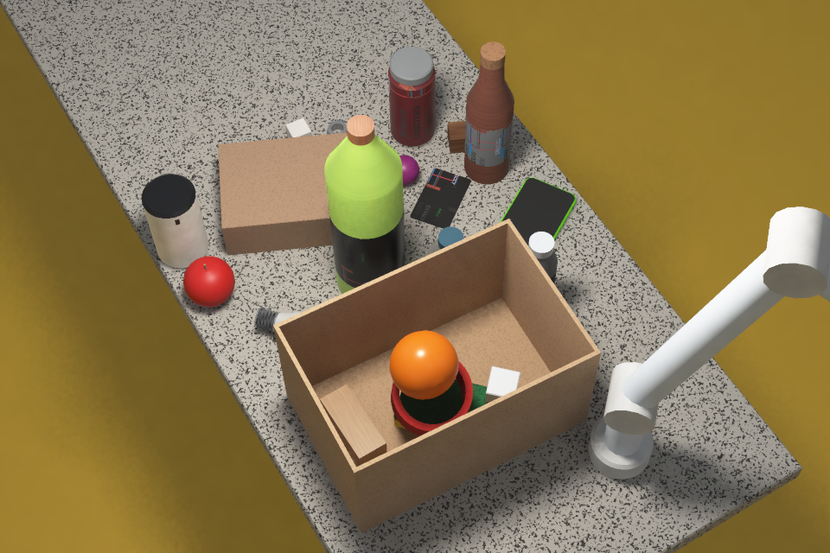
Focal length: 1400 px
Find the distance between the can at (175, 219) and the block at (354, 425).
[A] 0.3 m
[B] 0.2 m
[A]
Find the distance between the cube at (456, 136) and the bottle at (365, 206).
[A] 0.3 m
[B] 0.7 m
[A]
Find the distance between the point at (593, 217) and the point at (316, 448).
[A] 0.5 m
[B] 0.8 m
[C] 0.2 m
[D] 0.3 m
[A]
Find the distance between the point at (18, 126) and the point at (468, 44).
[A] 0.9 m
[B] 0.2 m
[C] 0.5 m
[A]
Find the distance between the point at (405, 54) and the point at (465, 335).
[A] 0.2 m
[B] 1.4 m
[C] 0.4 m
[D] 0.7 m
[C]
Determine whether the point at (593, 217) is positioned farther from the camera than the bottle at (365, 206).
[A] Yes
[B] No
[A]
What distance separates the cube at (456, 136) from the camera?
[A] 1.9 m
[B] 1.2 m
[A]
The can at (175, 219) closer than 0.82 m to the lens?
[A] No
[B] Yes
[A]
